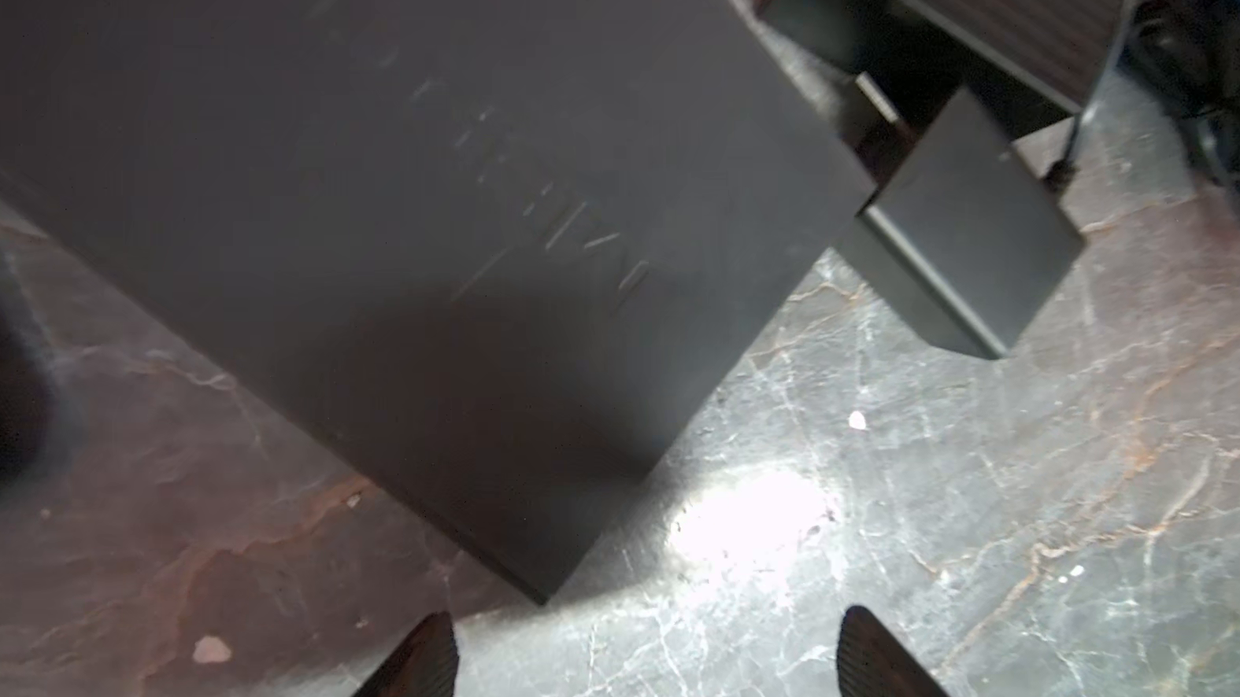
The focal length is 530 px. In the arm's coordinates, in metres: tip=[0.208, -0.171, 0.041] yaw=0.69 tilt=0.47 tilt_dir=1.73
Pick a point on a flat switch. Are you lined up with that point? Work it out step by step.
Flat switch: pixel (386, 196)
Spot straight below the gripper: (604, 553)
Offset right in the image: about -0.041 m
Offset up in the image: about 0.073 m
Image right, in the arm's axes = (cos(yaw), sin(yaw)) = (cos(0.69), sin(0.69)) = (0.771, 0.637)
Image up, in the arm's axes = (-sin(yaw), cos(yaw)) = (-0.637, 0.771)
Move = offset right * image right + offset up * image up = -0.041 * (0.771, 0.637) + 0.073 * (-0.637, 0.771) = (-0.078, 0.030) m
Goal = tip + move = (0.208, -0.171) + (-0.078, 0.030) = (0.130, -0.141) m
Length of the move = sqrt((-0.078)^2 + 0.030^2) = 0.084 m
Lined up (within 0.02 m)? 0.084 >= 0.02, so no
